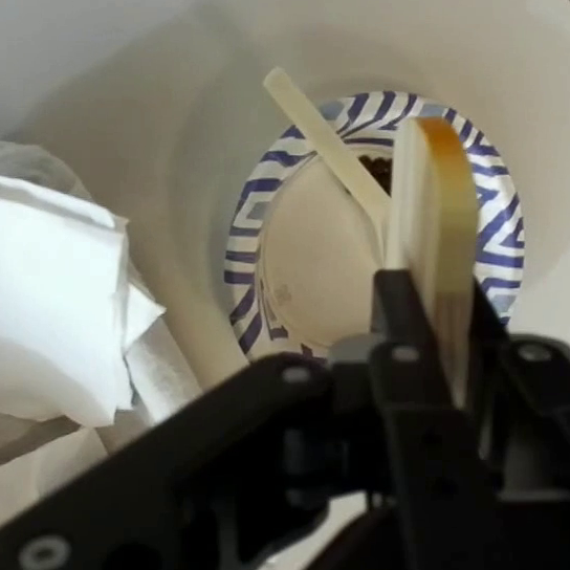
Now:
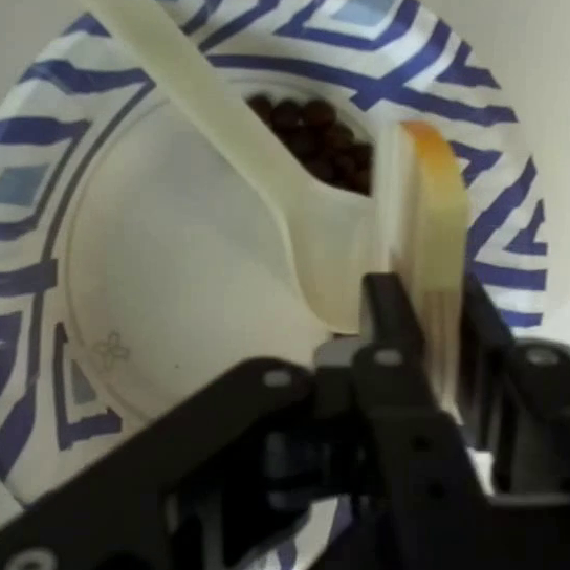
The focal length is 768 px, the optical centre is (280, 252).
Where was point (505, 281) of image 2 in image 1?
[500, 262]
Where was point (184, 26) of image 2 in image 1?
[337, 131]
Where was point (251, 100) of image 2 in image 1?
[361, 157]
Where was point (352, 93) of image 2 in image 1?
hidden
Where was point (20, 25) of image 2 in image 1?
[244, 121]
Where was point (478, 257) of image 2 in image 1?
[485, 248]
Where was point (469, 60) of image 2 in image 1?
[482, 141]
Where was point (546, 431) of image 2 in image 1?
on the gripper
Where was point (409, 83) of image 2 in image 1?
hidden
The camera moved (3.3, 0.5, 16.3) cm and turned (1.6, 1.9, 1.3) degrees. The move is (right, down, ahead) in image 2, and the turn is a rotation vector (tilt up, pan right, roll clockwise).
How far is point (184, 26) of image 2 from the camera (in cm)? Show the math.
In image 1: (337, 131)
Lens distortion: small
Corrected for the turn = (337, 131) rotated by (-1.6, -1.9, -1.3) degrees = (309, 152)
Parallax in y = 152 - 26 = 126 px
Pixels from centre = 152 - 252 = -100 px
Depth = (focal length * move down - pixels from centre * move ahead) / parallax = (768 * 0.5 - (-100) * 16.3) / 126 = (384 - (-1630)) / 126 = 2014 / 126 = 16.0 cm
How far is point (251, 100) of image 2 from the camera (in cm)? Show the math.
In image 1: (361, 157)
Lens distortion: small
Corrected for the turn = (361, 157) rotated by (-1.6, -1.9, -1.3) degrees = (333, 177)
Parallax in x = 333 - 251 = 82 px
Pixels from centre = 333 - 280 = 53 px
Depth = (focal length * move right - pixels from centre * move ahead) / parallax = (768 * 3.3 - 53 * 16.3) / 82 = (2534.4 - 863.9) / 82 = 1670.5 / 82 = 20.4 cm
